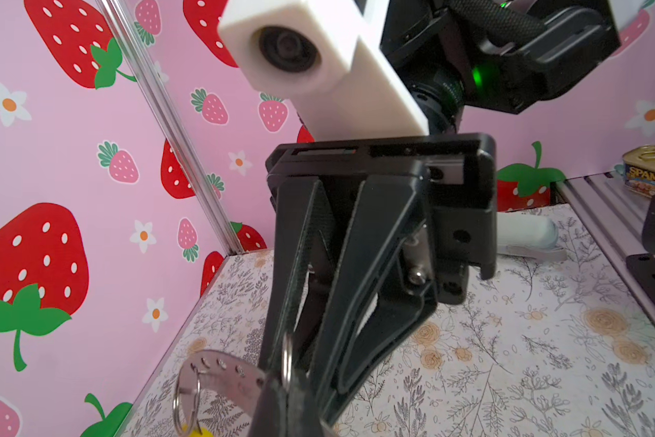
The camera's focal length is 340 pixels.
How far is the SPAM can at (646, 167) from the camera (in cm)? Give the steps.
True span ≈ 7.4 cm
Opposite edges: (638, 193), (654, 145)
Span in pixels = √((654 - 638)² + (193 - 145)²) = 51 px
Depth = focal length × true span / span in pixels = 340 × 7.4 / 51 = 49.3 cm
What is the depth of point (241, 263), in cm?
83.7
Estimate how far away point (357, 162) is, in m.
0.141
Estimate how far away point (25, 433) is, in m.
0.472
